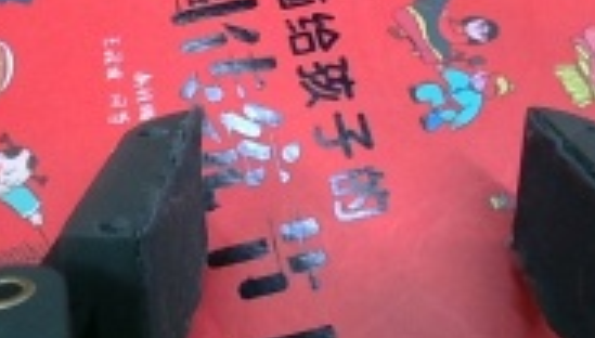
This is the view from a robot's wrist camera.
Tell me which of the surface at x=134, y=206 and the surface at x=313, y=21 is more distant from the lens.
The surface at x=313, y=21.
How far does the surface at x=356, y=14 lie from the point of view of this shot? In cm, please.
13.3 cm.
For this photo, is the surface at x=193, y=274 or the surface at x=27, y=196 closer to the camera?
The surface at x=193, y=274.
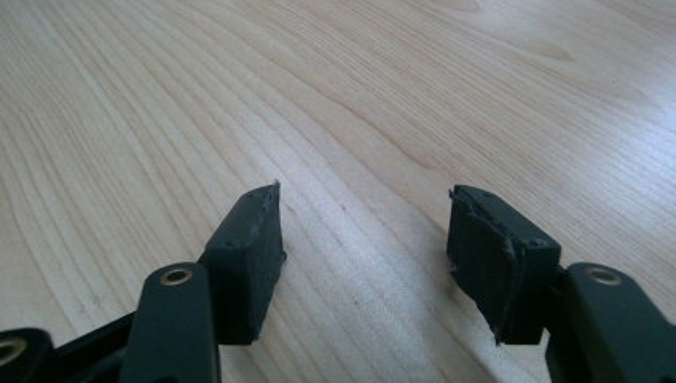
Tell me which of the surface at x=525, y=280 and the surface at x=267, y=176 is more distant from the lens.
The surface at x=267, y=176.
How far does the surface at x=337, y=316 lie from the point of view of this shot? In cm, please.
9.9 cm.
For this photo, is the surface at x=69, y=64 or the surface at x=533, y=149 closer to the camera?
The surface at x=533, y=149.
